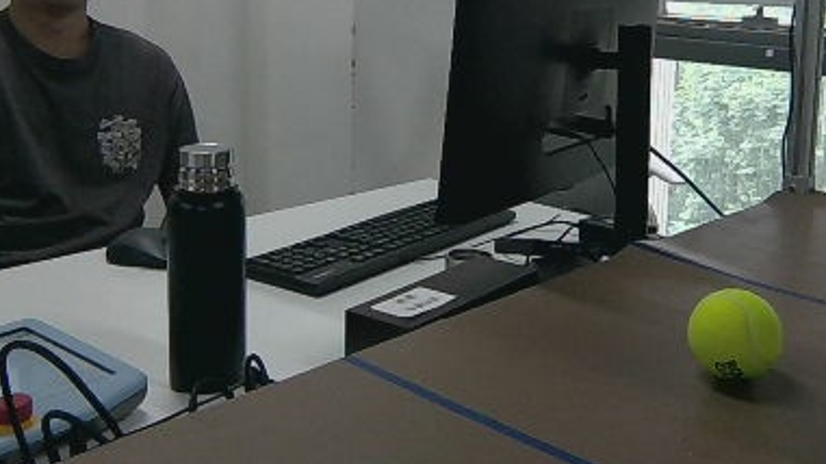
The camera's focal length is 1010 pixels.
A curtain is raised over the photo from its bottom edge. Which of the tennis ball or the black bottle at <204, 209> gets covered first? Format: JSON
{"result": "the tennis ball"}

Which direction, left or right, in the image should the black bottle at <204, 209> be carried to place it onto the tennis ball? Format: JSON
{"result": "right"}

If the tennis ball were pushed sideways toward the image's nearest edge, would it go left or right? Format: JSON
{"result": "right"}

Once the picture is rotated 180 degrees, which would have the larger top-origin y pixel value, the tennis ball or the black bottle at <204, 209>? Format: JSON
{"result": "the black bottle"}

